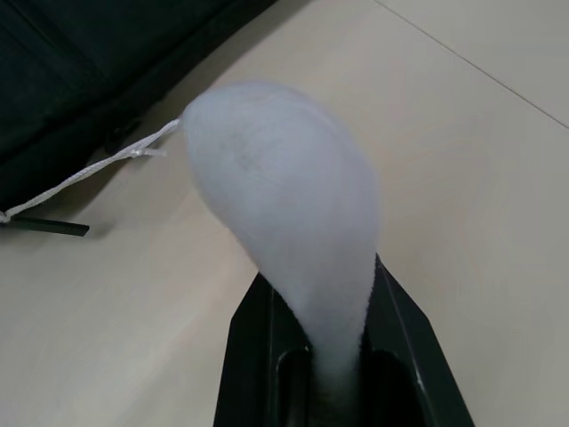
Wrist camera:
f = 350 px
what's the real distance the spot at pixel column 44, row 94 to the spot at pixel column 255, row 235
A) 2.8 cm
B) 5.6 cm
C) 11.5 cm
C
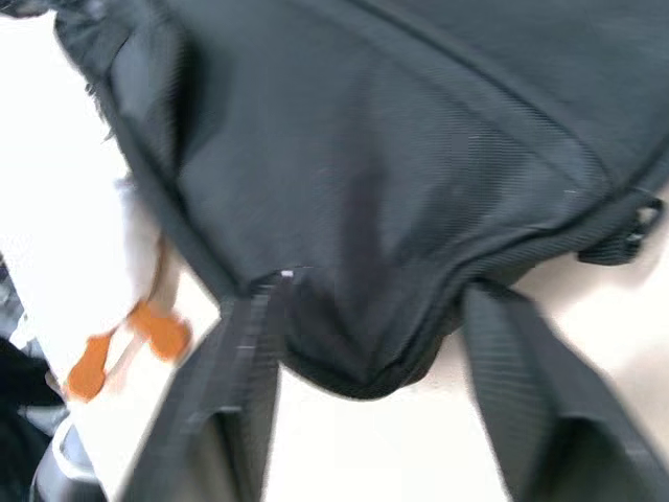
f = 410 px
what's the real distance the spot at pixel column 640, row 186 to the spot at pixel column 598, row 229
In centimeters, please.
1.5 cm.
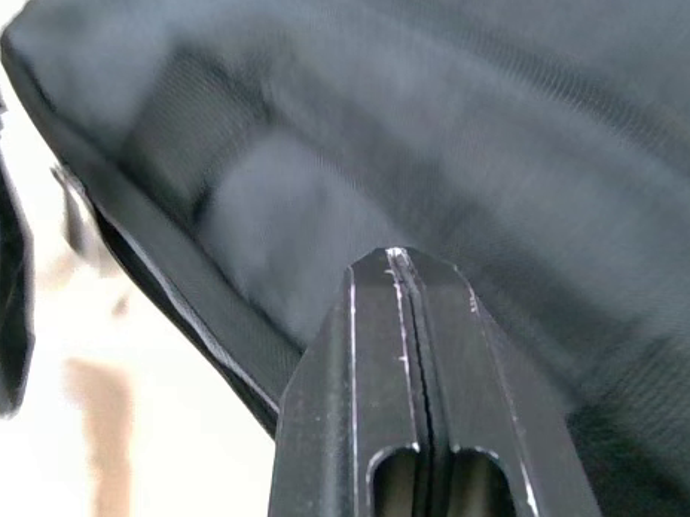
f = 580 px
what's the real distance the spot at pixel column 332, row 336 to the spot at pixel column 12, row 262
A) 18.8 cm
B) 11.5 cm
B
